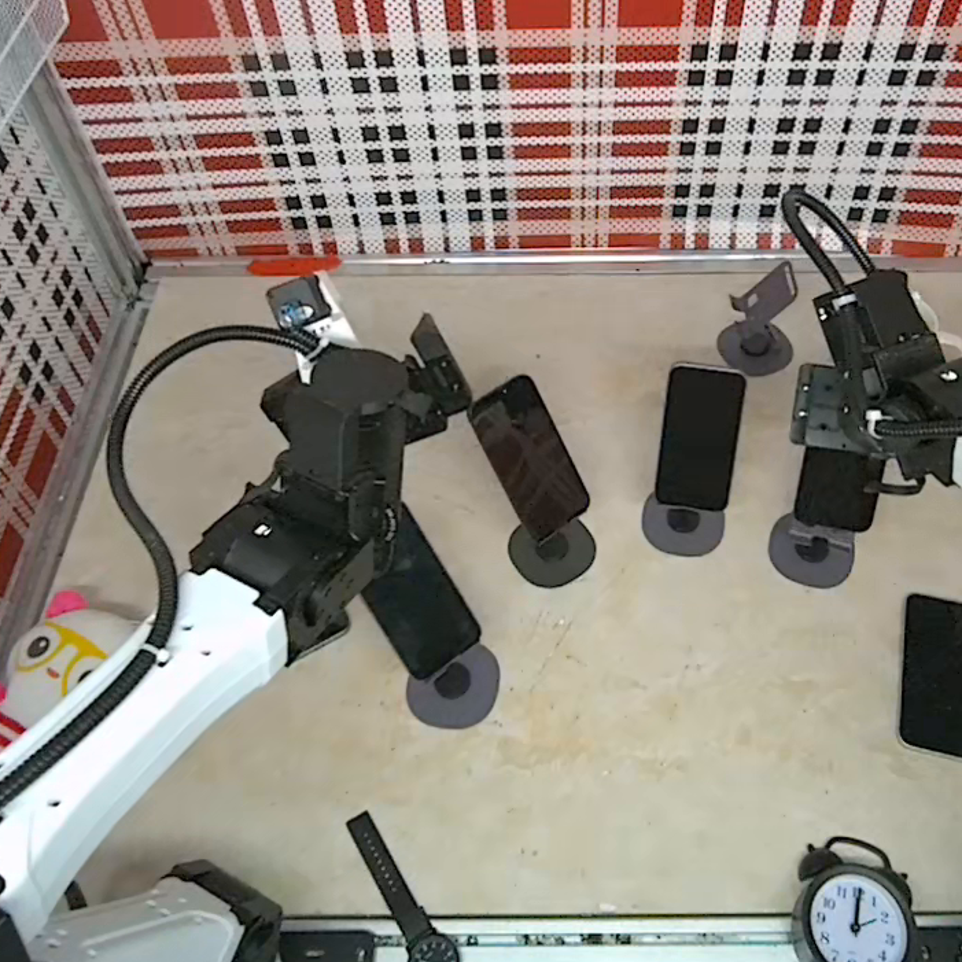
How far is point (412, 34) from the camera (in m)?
1.040
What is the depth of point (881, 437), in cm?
64.3
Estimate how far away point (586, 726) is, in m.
0.882
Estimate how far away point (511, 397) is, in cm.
91.5
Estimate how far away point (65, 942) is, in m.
0.511
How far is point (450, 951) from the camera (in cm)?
76.1
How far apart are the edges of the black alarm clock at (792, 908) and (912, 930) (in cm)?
9.2
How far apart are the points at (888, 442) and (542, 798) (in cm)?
43.9
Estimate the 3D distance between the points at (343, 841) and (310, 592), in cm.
37.8
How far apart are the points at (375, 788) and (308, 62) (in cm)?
72.0
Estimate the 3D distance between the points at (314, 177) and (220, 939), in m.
0.811
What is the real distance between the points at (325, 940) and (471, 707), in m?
0.210
